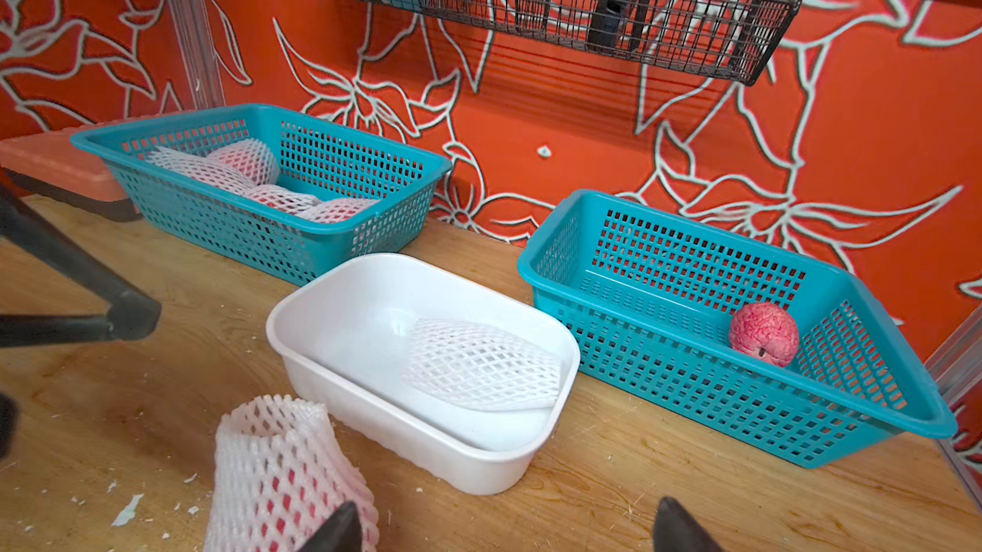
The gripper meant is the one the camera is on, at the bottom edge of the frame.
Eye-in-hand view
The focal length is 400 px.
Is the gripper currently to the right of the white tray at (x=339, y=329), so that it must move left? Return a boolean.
true
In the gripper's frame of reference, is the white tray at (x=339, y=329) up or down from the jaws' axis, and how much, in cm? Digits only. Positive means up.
-12.0
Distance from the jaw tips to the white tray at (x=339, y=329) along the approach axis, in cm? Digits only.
28.0
